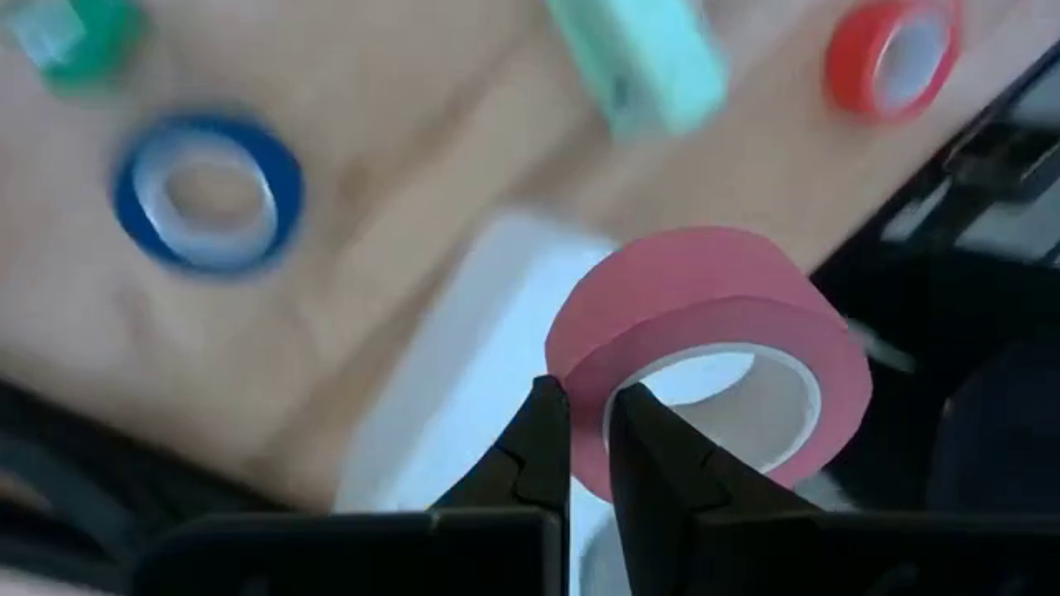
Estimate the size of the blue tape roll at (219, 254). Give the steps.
Physical span ≈ 6.4 cm
Edges: (200, 272), (217, 116)
Span in the image = √((217 − 200)² + (272 − 116)²) = 157 px
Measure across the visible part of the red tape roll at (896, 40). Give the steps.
Physical span ≈ 6.7 cm
Edges: (827, 61), (956, 61)
Span in the image = 956 − 827 = 129 px
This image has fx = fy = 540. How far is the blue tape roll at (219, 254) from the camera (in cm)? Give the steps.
Depth = focal length × physical span / span in the image = 540 × 6.4 / 157 = 22.0 cm
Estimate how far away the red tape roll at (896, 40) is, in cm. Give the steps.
Depth = focal length × physical span / span in the image = 540 × 6.7 / 129 = 28.0 cm
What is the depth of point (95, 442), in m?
0.236
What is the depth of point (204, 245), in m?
0.221
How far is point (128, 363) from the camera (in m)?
0.236
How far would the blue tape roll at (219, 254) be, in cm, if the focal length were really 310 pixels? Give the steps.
Depth = focal length × physical span / span in the image = 310 × 6.4 / 157 = 12.6 cm
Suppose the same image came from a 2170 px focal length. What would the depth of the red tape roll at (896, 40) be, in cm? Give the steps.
Depth = focal length × physical span / span in the image = 2170 × 6.7 / 129 = 112.7 cm
